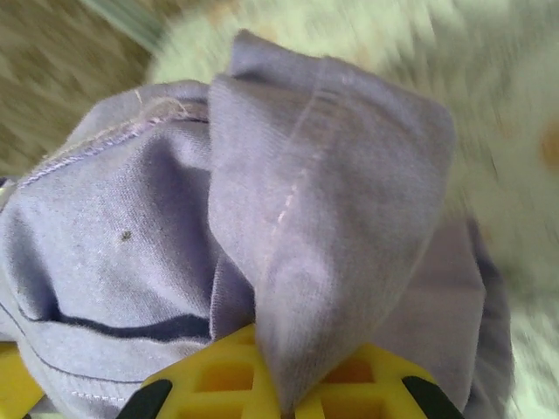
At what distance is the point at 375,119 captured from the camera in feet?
0.244

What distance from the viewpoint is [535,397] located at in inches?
7.01

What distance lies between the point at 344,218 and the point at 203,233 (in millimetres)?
48

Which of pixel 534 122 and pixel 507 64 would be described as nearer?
pixel 534 122

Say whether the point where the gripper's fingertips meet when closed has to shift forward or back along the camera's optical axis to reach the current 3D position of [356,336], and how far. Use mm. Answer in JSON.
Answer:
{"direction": "back", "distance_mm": 27}

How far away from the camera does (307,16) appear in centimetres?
40.1

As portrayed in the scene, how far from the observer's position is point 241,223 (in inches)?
3.18

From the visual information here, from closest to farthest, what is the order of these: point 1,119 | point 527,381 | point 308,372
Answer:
1. point 308,372
2. point 527,381
3. point 1,119

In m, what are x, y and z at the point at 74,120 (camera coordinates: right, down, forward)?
(-0.382, -0.163, 0.622)

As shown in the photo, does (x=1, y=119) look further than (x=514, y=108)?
Yes

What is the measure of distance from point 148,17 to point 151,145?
717mm

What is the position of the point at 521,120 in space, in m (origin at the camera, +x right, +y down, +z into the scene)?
(0.159, -0.059, 0.224)

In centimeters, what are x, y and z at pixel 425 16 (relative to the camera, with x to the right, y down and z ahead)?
(12.6, -17.0, 29.7)

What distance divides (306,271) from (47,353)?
0.385 ft

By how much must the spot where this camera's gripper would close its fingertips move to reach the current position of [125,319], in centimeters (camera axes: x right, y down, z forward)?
(-5.0, -0.1, 1.3)

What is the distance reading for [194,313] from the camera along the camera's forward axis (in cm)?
9.7

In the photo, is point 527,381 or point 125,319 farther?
point 527,381

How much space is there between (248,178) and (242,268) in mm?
22

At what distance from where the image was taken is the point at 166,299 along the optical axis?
3.92 inches

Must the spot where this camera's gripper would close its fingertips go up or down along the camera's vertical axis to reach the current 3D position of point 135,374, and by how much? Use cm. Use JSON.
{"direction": "down", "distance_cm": 1.8}

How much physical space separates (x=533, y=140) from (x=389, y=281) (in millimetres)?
210

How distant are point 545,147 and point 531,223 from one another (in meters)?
0.050

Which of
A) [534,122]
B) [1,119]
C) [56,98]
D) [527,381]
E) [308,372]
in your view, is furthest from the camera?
[56,98]

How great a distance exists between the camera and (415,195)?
0.236ft

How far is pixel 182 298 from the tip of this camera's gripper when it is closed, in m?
0.031

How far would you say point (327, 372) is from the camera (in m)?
0.064

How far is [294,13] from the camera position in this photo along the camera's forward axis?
1.368 feet
